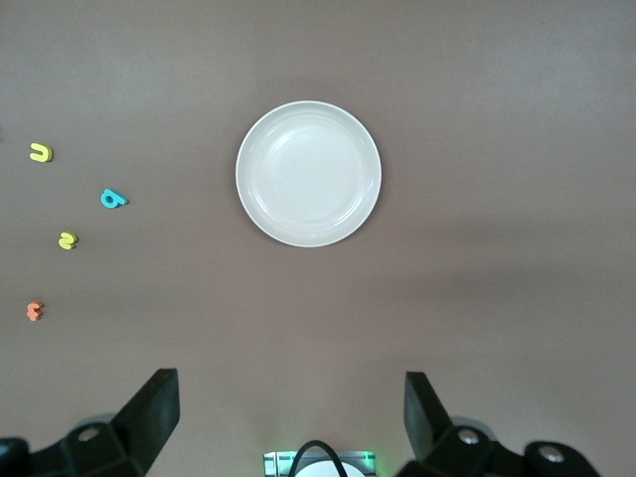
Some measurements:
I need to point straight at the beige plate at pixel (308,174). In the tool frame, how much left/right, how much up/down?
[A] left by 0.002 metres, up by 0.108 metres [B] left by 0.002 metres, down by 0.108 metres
A
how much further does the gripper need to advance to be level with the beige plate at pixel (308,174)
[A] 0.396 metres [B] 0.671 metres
A
